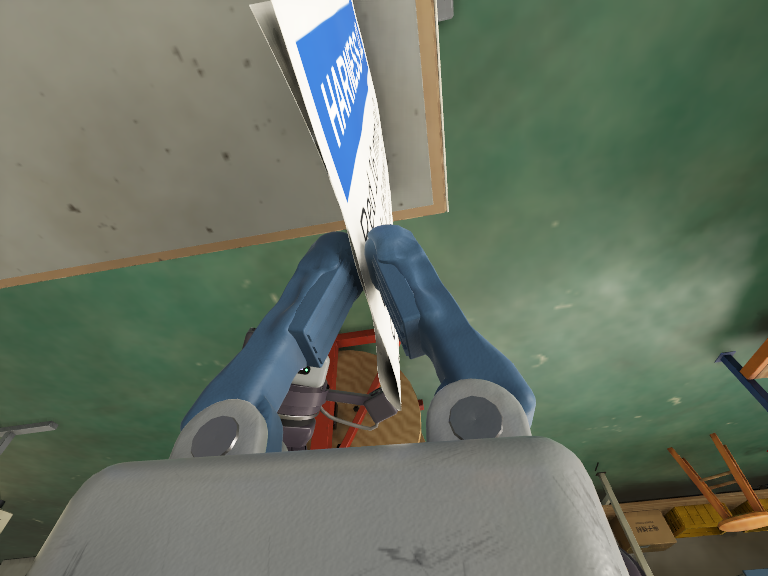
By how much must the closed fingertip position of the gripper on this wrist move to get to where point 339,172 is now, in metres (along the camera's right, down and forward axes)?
(-0.006, -0.020, -0.024)

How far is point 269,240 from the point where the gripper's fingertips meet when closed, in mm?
254

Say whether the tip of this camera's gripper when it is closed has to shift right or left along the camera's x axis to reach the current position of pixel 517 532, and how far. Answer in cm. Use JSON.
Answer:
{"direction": "right", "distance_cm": 2.0}

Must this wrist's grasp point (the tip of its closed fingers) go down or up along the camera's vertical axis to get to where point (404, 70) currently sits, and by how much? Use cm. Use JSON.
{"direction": "up", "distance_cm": 14.6}

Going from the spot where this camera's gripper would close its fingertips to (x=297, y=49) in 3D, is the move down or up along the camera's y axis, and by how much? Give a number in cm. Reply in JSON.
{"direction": "up", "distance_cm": 4.0}

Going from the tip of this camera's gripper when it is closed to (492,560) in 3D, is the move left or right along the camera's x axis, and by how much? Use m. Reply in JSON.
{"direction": "right", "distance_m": 0.017}

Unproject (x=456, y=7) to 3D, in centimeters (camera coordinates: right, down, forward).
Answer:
(16.9, -65.3, 82.9)

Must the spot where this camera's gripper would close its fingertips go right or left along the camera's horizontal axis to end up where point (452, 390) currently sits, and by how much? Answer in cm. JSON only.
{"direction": "right", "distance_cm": 1.9}

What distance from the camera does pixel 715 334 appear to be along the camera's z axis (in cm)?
167.7

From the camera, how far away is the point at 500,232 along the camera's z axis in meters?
1.249

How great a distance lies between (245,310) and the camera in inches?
57.14

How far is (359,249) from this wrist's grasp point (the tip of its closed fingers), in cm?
1.4

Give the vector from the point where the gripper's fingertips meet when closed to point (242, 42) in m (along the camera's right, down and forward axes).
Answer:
(-0.090, -0.156, 0.120)

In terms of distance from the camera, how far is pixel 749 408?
216.9 centimetres

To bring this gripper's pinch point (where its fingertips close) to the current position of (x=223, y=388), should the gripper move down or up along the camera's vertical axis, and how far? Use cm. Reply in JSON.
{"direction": "down", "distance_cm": 3.4}

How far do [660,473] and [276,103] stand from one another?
3.773 m

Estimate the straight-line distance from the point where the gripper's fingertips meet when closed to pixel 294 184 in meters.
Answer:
0.218

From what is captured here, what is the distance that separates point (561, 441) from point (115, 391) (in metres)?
2.643

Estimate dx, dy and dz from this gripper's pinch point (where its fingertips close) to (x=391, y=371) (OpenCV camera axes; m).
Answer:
(0.010, 0.052, 0.048)

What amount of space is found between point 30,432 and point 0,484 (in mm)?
1036
